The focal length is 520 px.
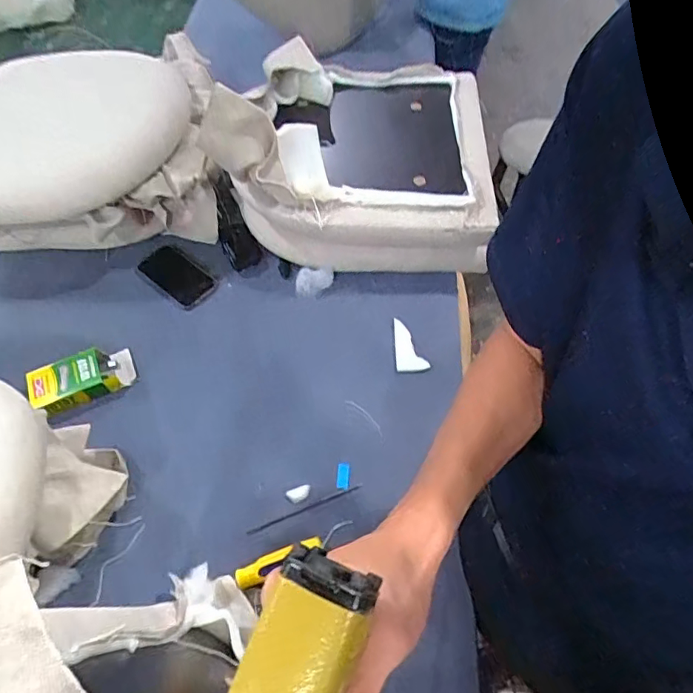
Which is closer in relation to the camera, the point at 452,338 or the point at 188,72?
the point at 452,338

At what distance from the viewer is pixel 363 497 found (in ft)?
2.371

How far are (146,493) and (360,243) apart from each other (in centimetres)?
49.5

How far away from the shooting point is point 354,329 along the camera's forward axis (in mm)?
878

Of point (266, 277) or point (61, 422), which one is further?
point (266, 277)

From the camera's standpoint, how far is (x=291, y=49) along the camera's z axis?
903 millimetres

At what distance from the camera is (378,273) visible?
0.917 meters

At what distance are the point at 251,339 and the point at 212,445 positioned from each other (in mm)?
191

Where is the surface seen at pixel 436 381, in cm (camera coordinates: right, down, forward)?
(14.1, 5.5, 81.9)

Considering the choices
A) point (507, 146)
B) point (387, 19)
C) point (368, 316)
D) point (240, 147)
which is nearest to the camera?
point (240, 147)

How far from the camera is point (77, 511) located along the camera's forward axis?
1.960ft

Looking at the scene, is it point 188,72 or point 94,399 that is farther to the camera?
point 188,72

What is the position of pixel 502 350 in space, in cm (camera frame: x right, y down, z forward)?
(12.9, 0.3, 43.3)

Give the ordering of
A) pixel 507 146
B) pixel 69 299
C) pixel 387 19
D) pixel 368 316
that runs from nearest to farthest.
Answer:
pixel 368 316 < pixel 69 299 < pixel 387 19 < pixel 507 146

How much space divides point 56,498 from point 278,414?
32.2 centimetres

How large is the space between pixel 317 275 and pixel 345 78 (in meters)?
0.364

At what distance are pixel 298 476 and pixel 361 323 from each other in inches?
10.96

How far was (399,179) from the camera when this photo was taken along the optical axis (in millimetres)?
931

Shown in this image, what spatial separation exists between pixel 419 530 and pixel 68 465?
494mm

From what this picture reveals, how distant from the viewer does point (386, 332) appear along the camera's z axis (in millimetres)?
869

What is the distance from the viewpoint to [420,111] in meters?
0.954

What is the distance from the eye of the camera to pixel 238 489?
2.451 ft

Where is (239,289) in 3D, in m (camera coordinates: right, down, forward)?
(-0.190, -0.102, 0.932)
